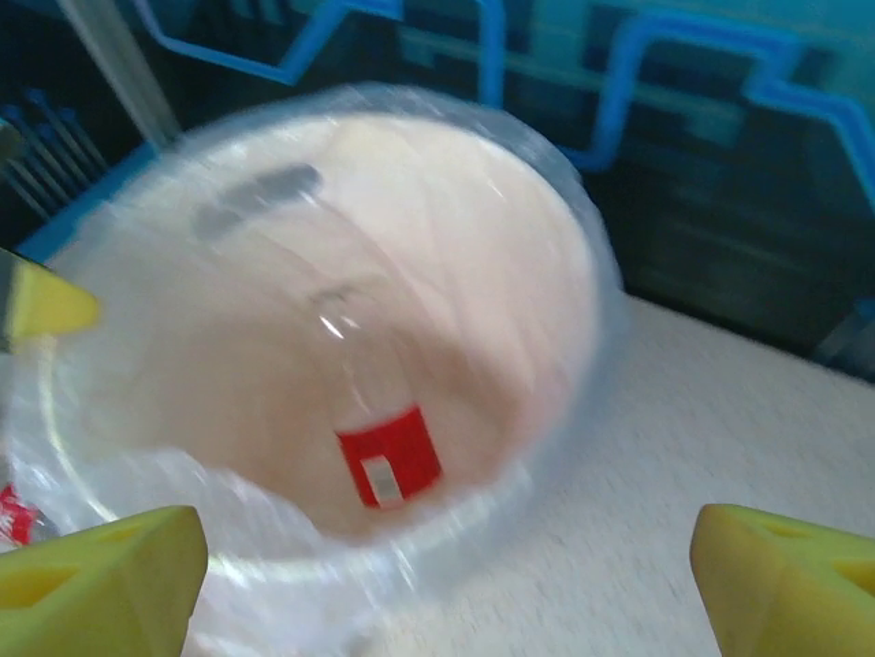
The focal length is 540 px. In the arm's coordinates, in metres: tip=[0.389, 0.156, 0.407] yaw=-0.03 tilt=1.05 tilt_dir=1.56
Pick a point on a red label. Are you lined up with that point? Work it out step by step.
Red label: at (388, 460)
Going straight down, the gripper lands at: (467, 655)
Offset right in the picture ≈ -0.053 m
Offset up in the picture ≈ 0.118 m
Picture right, in the arm's axes = (cos(yaw), sin(yaw)) = (cos(-0.03), sin(-0.03)) = (1.000, -0.030)
Picture up, in the arm's axes = (-sin(yaw), cos(yaw)) = (0.030, 1.000)
Move = offset right × picture right + offset up × picture up = -0.053 × (1.000, -0.030) + 0.118 × (0.030, 1.000) = (-0.049, 0.120) m
Target = tip + move = (0.389, 0.156) + (-0.049, 0.120) = (0.340, 0.276) m
Length of the move = √((-0.049)² + 0.120²) = 0.130 m
Lined up (within 0.02 m)? 0.130 ≥ 0.02, so no
